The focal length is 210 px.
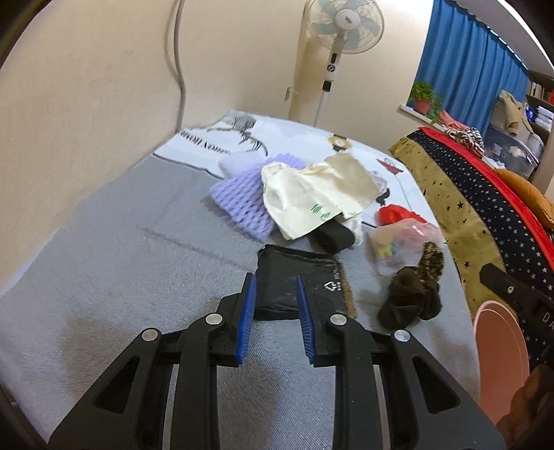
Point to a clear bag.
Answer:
(401,242)

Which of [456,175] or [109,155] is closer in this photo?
[109,155]

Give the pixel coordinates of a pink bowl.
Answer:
(499, 350)

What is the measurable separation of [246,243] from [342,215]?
100 millimetres

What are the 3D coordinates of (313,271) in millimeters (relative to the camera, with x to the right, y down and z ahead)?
(31, 39, 182)

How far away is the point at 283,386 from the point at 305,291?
0.07 m

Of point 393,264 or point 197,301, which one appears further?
point 393,264

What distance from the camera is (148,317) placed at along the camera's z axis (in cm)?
12.5

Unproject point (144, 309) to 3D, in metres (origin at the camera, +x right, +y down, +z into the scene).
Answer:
(-0.099, 0.062, 0.128)

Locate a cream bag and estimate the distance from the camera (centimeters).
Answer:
(311, 197), 21.5 centimeters

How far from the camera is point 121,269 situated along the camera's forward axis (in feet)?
0.47

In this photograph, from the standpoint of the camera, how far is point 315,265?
7.39 inches

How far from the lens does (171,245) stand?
6.92 inches

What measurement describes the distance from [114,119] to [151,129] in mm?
80

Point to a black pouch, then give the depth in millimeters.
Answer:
[283,281], 169 millimeters

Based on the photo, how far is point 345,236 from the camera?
0.20 meters

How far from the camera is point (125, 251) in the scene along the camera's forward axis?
157 mm

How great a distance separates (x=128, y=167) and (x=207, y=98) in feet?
0.76

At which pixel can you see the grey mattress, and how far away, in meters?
(103,283), 0.129 meters

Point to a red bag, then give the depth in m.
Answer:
(395, 213), 0.254 m

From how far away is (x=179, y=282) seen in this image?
0.15m

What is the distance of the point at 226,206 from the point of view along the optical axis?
0.692ft

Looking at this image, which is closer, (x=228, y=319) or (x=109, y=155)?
(x=228, y=319)
